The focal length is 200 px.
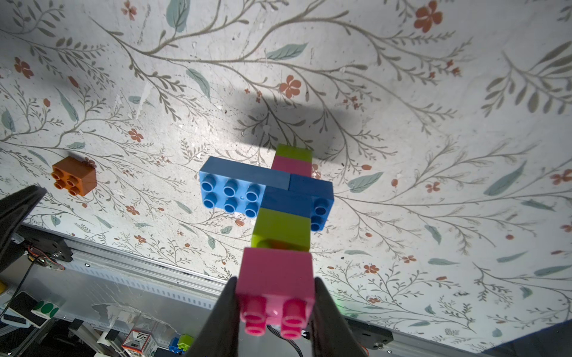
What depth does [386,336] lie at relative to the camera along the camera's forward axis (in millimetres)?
346

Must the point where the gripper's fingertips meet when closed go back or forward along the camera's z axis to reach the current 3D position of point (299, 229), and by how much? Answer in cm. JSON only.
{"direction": "forward", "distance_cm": 2.2}

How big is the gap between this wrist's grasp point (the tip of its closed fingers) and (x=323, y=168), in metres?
0.118

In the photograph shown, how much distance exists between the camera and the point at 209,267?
0.329 meters

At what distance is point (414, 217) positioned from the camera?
205mm

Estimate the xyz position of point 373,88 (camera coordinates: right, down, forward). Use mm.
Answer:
(70, -59, 146)

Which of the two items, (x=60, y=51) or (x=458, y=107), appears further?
(x=60, y=51)

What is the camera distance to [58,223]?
0.327m

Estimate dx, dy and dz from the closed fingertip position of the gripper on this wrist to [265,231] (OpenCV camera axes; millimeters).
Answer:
(-8, -21, 17)

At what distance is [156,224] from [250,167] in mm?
215

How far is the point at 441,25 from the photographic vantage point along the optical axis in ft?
0.397

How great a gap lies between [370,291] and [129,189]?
355 millimetres

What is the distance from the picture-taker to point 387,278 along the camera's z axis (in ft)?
0.886

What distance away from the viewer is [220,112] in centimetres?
17.5

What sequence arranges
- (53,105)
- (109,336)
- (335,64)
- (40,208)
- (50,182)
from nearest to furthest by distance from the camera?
1. (335,64)
2. (53,105)
3. (50,182)
4. (40,208)
5. (109,336)

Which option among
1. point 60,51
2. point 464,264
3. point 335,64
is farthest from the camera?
point 464,264

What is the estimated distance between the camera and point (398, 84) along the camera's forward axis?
142 mm

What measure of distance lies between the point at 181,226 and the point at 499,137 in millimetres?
341

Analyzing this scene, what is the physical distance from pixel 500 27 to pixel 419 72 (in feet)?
0.139

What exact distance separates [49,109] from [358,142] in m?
0.304

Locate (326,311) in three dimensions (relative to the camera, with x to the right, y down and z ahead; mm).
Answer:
(17, 46, 71)

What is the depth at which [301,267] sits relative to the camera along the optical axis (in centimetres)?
8.8

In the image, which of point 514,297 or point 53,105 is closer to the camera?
point 53,105

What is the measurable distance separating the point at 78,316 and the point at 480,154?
3.302 ft

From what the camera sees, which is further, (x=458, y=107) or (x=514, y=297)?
(x=514, y=297)

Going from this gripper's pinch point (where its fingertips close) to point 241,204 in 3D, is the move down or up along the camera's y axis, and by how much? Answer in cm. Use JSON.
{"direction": "up", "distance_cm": 3.0}

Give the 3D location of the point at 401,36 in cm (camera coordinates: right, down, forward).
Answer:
(7.9, -8.2, 12.7)
